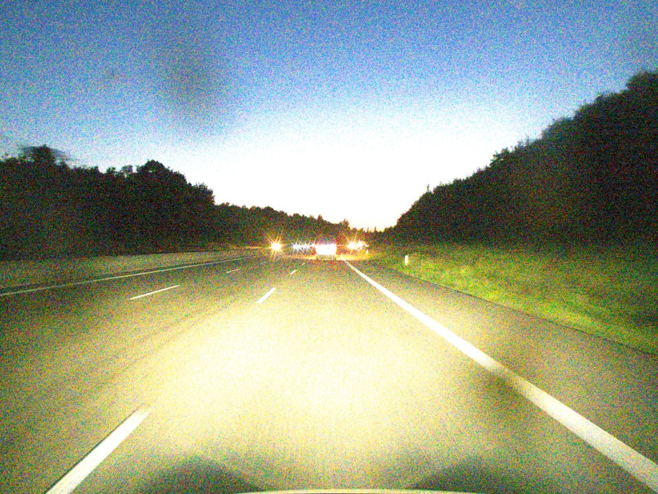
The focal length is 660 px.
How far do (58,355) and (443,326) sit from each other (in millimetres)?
7013

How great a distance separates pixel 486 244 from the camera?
39568 mm

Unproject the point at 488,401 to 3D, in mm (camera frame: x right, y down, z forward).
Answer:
(1578, 1461, 6582)

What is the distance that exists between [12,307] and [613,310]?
13726mm

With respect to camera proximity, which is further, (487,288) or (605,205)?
(605,205)

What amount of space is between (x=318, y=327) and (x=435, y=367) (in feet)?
13.5

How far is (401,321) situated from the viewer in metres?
13.6

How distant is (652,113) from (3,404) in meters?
44.4

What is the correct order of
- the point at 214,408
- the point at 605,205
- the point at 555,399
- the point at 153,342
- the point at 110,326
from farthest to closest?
the point at 605,205 > the point at 110,326 > the point at 153,342 > the point at 555,399 > the point at 214,408

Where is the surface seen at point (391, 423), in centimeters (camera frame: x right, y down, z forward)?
(54, 145, 573)

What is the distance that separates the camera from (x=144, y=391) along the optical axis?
22.4 feet

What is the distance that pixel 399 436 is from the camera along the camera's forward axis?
5.39 meters

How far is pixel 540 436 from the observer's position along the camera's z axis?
216 inches

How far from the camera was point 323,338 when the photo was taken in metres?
11.0

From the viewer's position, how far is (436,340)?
10.9 metres

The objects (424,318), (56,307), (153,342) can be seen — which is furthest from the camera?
(56,307)

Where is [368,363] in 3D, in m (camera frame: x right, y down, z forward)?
(0.52, 1.46, 8.72)

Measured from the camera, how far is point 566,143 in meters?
58.5

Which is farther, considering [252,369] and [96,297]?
[96,297]

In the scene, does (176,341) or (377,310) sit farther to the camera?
(377,310)

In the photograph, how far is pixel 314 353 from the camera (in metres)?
9.43

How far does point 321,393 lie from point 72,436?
2.51 m

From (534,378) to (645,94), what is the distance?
43.5m
